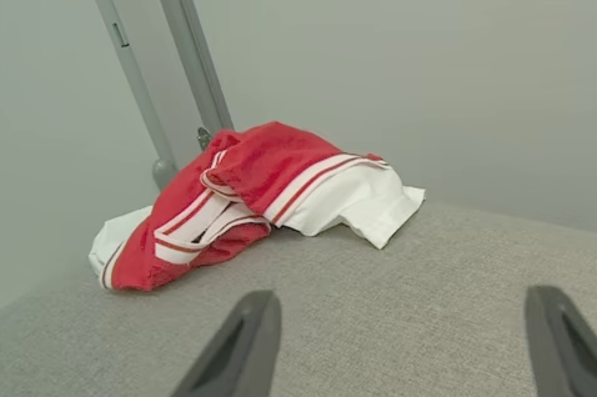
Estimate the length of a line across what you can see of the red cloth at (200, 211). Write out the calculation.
True size ≈ 19.4 cm
Endpoints: (106, 274), (315, 135)
Size in pixels = √((315 - 106)² + (274 - 135)²) = 251 px
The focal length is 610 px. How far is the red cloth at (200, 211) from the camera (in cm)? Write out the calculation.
Distance from the camera = focal length × true size / size in pixels = 610 × 19.4 / 251 = 47.1 cm
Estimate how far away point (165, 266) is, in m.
0.431
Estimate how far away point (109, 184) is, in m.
0.870
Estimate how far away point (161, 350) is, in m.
0.380
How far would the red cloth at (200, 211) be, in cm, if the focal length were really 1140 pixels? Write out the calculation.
Distance from the camera = focal length × true size / size in pixels = 1140 × 19.4 / 251 = 88.1 cm
